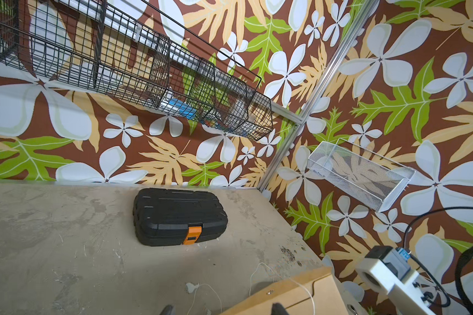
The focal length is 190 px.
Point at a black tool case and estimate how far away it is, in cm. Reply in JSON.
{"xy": [169, 211], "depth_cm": 43.6}
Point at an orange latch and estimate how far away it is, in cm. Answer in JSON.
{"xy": [194, 230], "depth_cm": 44.6}
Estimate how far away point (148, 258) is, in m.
0.392
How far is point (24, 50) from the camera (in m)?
0.330
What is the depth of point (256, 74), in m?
0.608
